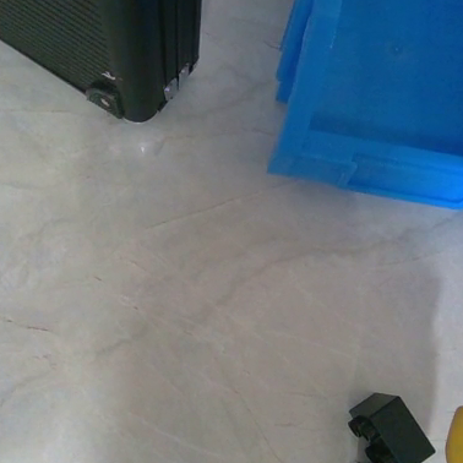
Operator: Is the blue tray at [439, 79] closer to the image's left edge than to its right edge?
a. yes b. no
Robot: b. no
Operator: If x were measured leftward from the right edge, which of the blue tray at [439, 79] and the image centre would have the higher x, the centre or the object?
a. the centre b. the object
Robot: a. the centre
